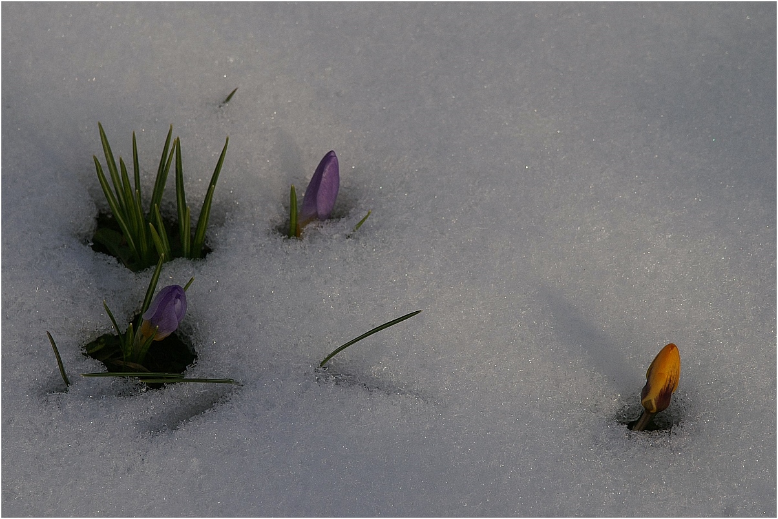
> The green leaf tip at [367, 335] — depth in meters? Leave out the unit.
0.450
> The crocus sprout at [659, 385] — depth in meters? Leave out the unit.
0.425
> The second purple crocus flower at [320, 192] — depth in meters? Leave out the unit.
0.471
> Teleop here, how wide is the second purple crocus flower at [320, 192] so I can set the jaws in meters? Leave out the unit.
0.013
